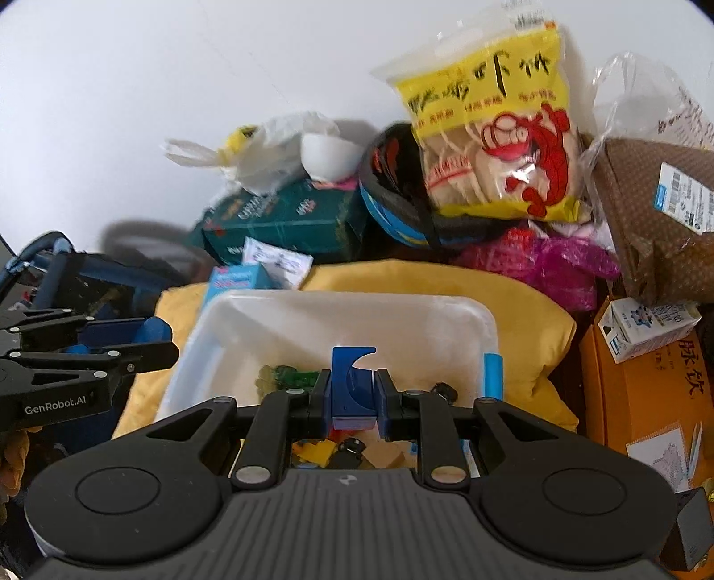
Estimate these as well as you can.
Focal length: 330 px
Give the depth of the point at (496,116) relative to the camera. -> Its depth is about 0.311 m.
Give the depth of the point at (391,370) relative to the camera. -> Its depth is about 0.355 m.
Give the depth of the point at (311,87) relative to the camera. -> Its depth is about 0.457 m.
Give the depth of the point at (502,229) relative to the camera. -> Its depth is about 0.381 m.
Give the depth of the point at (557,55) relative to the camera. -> Its depth is about 0.254 m.
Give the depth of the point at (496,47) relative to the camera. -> Its depth is about 0.298 m.
